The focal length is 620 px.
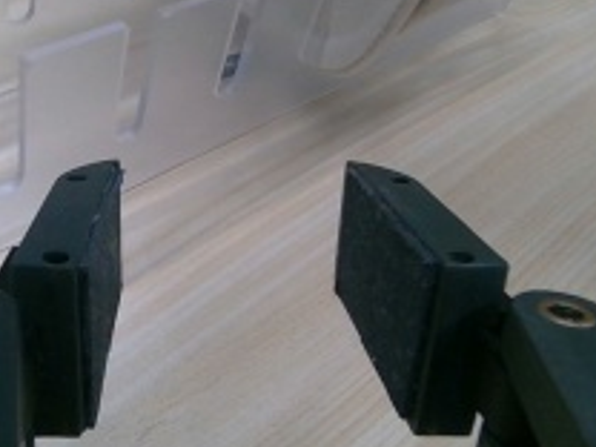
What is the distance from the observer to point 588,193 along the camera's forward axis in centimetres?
26.5

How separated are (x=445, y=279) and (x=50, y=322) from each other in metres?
0.051

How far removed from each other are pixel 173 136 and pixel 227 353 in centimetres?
7.2

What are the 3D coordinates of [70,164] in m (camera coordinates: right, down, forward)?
(-0.065, -0.017, 0.169)

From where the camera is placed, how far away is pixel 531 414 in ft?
0.236

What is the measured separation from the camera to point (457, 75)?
0.960ft

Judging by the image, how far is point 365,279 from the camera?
105 millimetres

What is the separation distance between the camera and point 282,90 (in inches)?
9.07

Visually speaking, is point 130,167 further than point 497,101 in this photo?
No

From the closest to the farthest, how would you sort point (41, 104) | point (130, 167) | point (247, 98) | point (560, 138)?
point (41, 104) → point (130, 167) → point (247, 98) → point (560, 138)

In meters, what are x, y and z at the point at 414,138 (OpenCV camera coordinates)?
(0.045, -0.034, 0.258)

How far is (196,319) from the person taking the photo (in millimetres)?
183

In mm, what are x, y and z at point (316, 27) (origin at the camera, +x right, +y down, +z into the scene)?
(5, -65, 209)

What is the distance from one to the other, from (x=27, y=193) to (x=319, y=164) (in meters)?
0.110

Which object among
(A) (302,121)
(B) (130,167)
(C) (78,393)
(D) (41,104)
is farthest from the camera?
(A) (302,121)

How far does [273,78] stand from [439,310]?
0.152 meters

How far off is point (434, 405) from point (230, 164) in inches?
5.85

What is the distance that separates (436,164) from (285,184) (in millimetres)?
64

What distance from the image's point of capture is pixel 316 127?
0.813 feet

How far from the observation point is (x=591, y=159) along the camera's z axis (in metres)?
0.279

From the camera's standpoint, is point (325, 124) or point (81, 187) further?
point (325, 124)

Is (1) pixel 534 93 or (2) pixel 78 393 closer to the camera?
(2) pixel 78 393

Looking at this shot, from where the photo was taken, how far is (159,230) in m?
0.198
